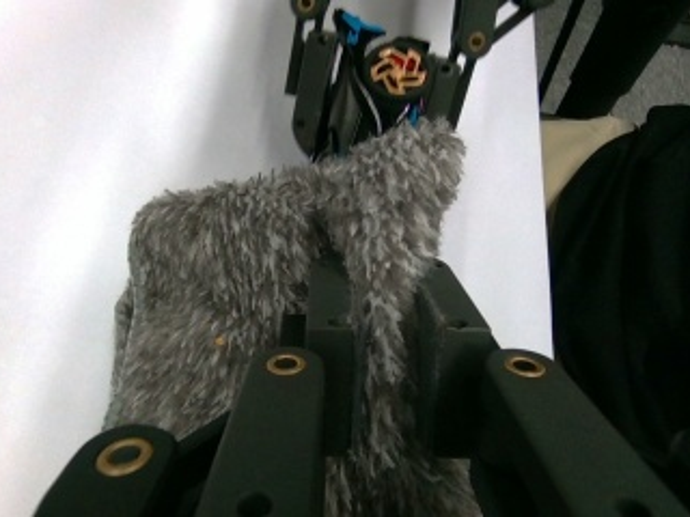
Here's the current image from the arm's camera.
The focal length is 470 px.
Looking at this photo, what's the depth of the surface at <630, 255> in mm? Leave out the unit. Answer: 283
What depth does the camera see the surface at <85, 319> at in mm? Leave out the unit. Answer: 174
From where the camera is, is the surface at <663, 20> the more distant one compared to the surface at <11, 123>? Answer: yes
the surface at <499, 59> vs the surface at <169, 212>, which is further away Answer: surface at <499, 59>
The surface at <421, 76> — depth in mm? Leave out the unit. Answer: 147
